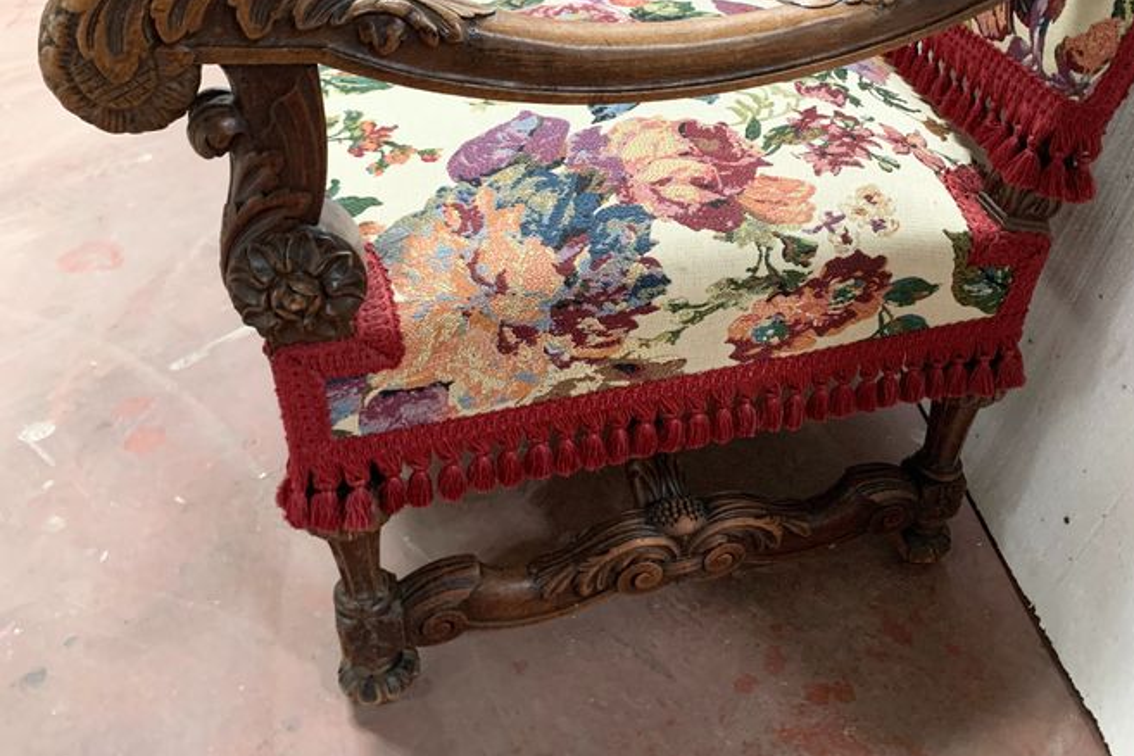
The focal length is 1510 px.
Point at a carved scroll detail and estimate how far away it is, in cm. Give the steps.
Pixel: (649, 549)
Opposite edges: (406, 611), (913, 482)
Apparent span = √((913 - 406)² + (611 - 482)²) = 523 px
Real span ≈ 40.8 cm
Depth = focal length × real span / apparent span = 1510 × 40.8 / 523 = 117.8 cm
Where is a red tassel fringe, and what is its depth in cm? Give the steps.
Pixel: (644, 435)
Opposite edges: (282, 508), (1022, 363)
Apparent span = √((1022 - 282)² + (508 - 363)²) = 754 px
Real span ≈ 53.0 cm
Depth = focal length × real span / apparent span = 1510 × 53.0 / 754 = 106.1 cm
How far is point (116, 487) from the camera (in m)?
1.362
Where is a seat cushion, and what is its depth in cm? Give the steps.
Pixel: (642, 261)
Opposite edges: (275, 359), (1036, 235)
Apparent span = √((1036 - 275)² + (359 - 235)²) = 771 px
Real span ≈ 52.2 cm
Depth = focal length × real span / apparent span = 1510 × 52.2 / 771 = 102.2 cm
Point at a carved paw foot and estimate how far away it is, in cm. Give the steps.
Pixel: (378, 680)
Opposite edges: (342, 689), (420, 668)
Apparent span = √((420 - 342)² + (689 - 668)²) = 81 px
Real span ≈ 6.3 cm
Depth = focal length × real span / apparent span = 1510 × 6.3 / 81 = 117.4 cm
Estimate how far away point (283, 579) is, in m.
1.297
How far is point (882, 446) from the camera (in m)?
1.472
